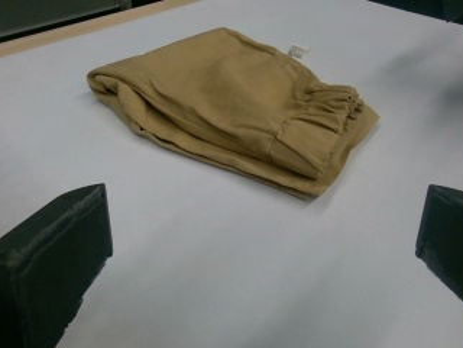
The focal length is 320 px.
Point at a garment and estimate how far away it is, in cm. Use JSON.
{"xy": [240, 102], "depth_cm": 24.1}
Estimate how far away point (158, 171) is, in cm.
23.4
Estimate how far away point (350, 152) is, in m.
0.257
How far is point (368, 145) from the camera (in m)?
0.264
